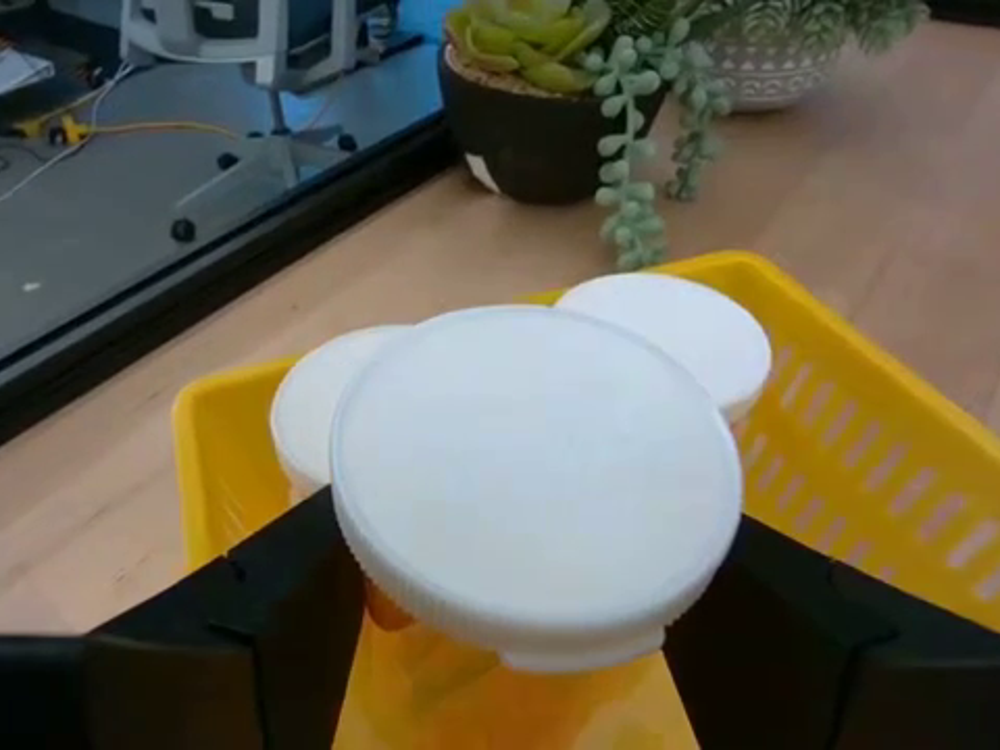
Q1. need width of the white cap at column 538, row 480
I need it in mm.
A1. Approximately 42 mm.

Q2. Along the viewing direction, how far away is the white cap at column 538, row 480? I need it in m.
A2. Approximately 0.068 m.

